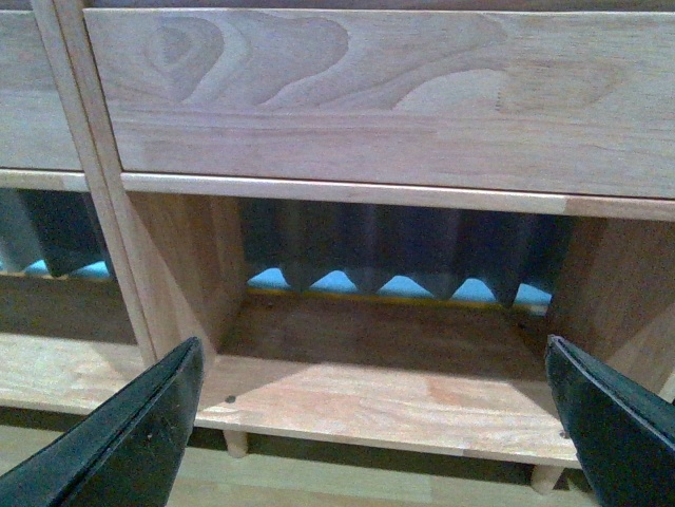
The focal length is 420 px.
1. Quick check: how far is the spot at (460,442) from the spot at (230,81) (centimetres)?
Straight line: 51.3 centimetres.
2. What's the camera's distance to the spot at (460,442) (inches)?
22.0 inches or so.
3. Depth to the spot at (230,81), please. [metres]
0.344 metres.
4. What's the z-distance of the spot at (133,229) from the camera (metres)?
I'd say 0.438 metres.
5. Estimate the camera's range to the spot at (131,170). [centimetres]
That's 40.5 centimetres.
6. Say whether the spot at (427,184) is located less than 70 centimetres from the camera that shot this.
yes
